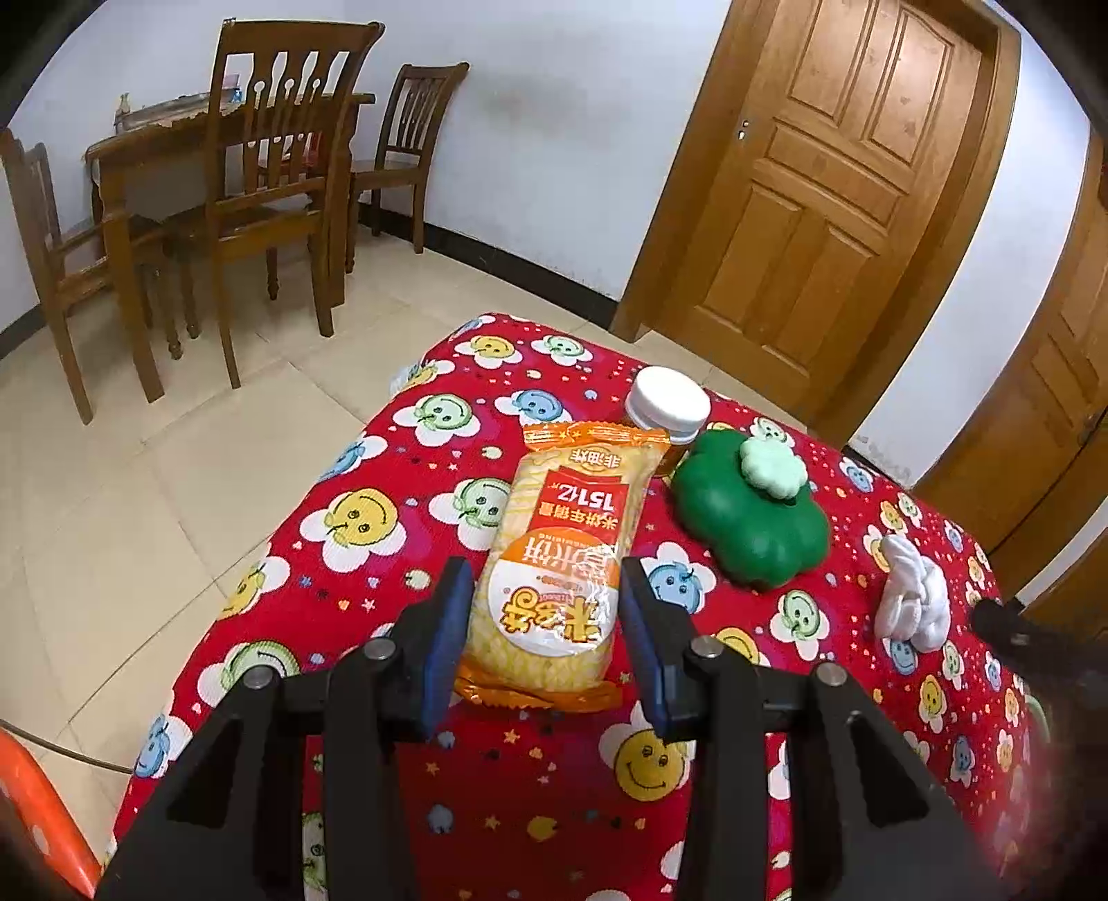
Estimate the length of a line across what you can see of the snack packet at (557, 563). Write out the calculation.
Actual size ≈ 3.5 cm
Opposite edges: (491, 550), (618, 576)
Size in pixels = √((618 − 491)² + (576 − 550)²) = 130 px
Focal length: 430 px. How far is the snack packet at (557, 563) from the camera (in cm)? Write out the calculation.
Distance from the camera = focal length × actual size ÷ size in pixels = 430 × 3.5 ÷ 130 = 11.6 cm
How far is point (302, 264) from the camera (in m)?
1.46
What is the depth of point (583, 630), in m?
0.10
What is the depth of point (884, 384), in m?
1.08
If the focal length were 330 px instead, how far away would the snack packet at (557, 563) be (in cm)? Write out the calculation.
Distance from the camera = focal length × actual size ÷ size in pixels = 330 × 3.5 ÷ 130 = 8.9 cm
